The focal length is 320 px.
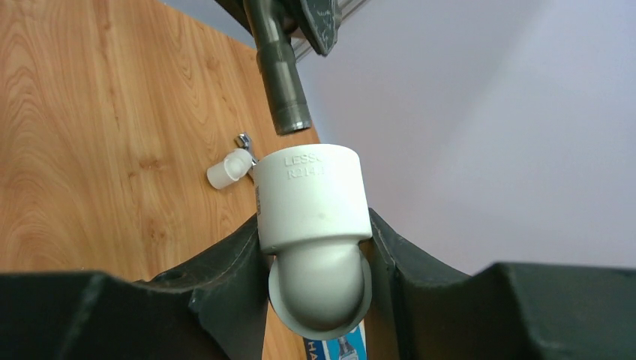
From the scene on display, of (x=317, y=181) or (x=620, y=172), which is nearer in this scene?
(x=317, y=181)

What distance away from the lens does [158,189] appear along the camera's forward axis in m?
0.386

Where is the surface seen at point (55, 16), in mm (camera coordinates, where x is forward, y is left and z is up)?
(384, 312, 195)

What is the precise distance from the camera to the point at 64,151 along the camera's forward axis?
1.061ft

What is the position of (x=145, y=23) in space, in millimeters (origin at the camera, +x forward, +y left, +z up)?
(494, 262, 240)

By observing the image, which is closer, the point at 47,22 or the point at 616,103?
the point at 47,22

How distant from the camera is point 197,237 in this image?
0.397m

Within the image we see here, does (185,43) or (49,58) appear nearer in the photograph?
(49,58)

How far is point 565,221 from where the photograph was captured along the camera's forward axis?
51.7 cm

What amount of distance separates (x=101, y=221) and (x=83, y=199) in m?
0.027

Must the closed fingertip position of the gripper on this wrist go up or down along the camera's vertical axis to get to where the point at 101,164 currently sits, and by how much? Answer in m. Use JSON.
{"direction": "up", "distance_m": 0.033}

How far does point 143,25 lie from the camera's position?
1.605 ft

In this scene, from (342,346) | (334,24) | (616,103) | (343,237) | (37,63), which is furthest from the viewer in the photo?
(616,103)

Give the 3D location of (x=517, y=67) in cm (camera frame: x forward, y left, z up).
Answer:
(57.3, -36.4, 19.8)

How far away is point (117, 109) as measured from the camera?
1.283ft

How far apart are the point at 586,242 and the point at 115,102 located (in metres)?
0.708

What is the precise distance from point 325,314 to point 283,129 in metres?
0.092

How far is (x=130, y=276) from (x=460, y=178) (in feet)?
1.827

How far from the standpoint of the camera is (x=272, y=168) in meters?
0.102

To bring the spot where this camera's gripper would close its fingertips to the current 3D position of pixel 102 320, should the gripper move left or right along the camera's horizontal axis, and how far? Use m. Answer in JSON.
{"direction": "left", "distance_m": 0.020}

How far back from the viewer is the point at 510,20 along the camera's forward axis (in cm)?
58.4

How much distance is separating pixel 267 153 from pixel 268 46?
1.432 ft

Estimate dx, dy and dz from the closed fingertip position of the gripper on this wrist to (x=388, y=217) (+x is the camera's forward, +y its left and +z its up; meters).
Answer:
(0.538, -0.164, -0.065)

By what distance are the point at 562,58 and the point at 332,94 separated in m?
0.453

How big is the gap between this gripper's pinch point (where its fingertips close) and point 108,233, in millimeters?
268

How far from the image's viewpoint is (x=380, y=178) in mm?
705

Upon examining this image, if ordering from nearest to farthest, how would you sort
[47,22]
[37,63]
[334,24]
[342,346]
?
[334,24] → [37,63] → [47,22] → [342,346]
